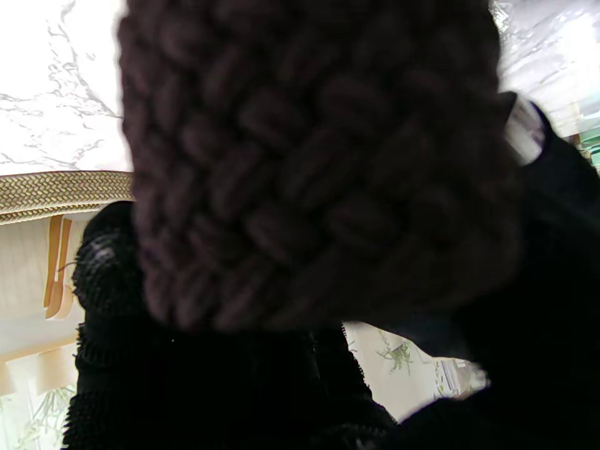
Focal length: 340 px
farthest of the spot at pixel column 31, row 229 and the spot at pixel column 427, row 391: spot at pixel column 427, row 391
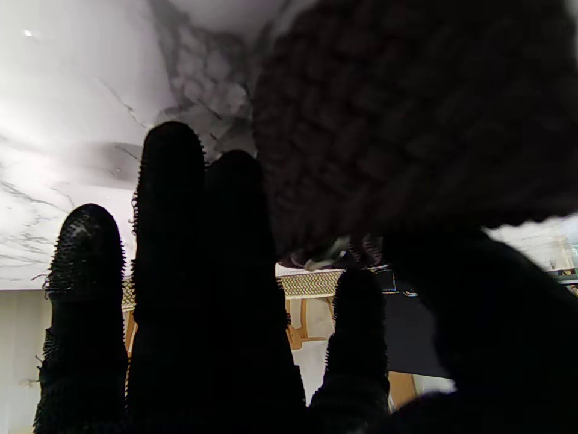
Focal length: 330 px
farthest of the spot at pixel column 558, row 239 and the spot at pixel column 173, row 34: spot at pixel column 558, row 239
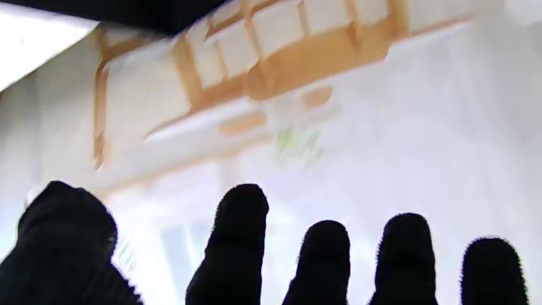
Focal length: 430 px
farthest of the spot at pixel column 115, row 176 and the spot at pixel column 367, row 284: spot at pixel column 115, row 176
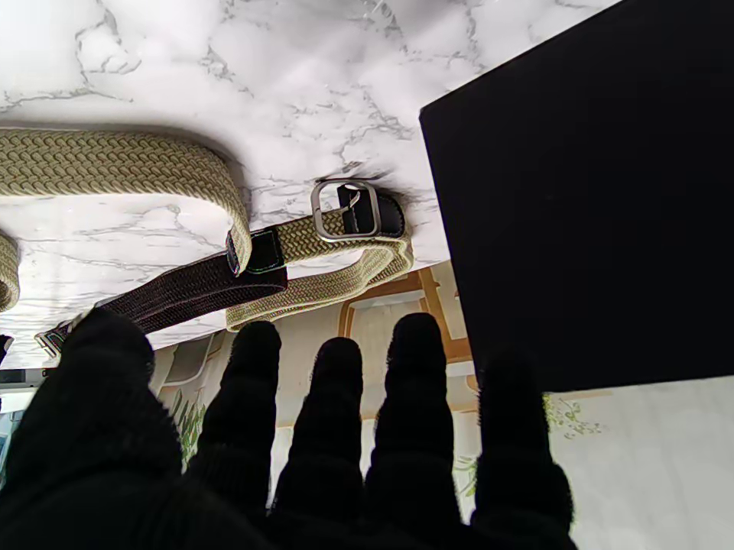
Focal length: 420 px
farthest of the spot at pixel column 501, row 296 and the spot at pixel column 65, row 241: spot at pixel column 65, row 241
